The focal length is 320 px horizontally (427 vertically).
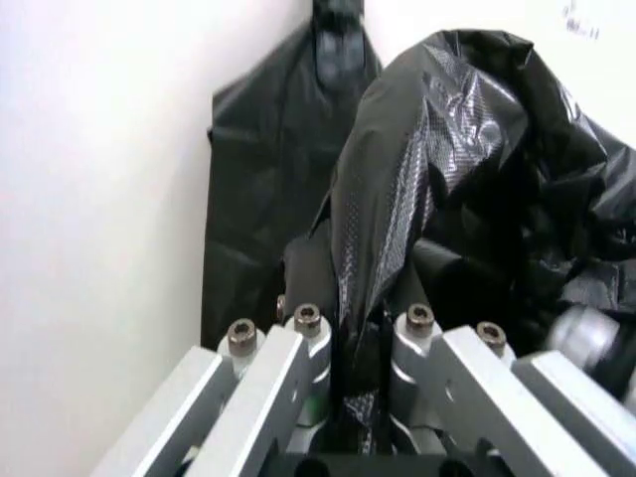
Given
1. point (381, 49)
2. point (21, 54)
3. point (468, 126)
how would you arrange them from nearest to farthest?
1. point (468, 126)
2. point (21, 54)
3. point (381, 49)

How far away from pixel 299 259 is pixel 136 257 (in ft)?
1.054

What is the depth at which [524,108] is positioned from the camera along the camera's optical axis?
0.448 feet

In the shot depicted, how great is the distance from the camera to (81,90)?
0.316 meters

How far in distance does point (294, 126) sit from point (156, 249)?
19.2 cm

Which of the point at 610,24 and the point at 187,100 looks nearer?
the point at 187,100

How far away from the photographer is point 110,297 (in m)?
0.357

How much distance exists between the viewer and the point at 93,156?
0.329 meters

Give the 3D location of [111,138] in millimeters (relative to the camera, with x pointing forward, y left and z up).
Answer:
(333, 213, 79)

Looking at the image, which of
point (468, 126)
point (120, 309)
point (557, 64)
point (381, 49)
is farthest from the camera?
point (557, 64)

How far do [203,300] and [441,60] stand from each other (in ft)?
1.001

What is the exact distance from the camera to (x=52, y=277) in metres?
0.330

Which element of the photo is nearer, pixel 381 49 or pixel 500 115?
pixel 500 115

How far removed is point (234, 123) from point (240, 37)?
0.303 feet

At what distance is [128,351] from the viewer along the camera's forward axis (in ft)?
1.228

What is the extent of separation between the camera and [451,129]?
0.364ft

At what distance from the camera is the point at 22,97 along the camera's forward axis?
0.977ft

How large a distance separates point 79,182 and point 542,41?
2.439 ft

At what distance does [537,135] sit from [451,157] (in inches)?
2.59

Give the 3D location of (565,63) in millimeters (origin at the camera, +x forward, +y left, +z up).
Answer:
(631, -489, 260)

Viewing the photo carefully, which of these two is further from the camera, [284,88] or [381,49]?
[381,49]

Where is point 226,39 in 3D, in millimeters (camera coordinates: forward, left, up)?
(365, 103, 171)

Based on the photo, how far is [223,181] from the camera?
0.338 metres
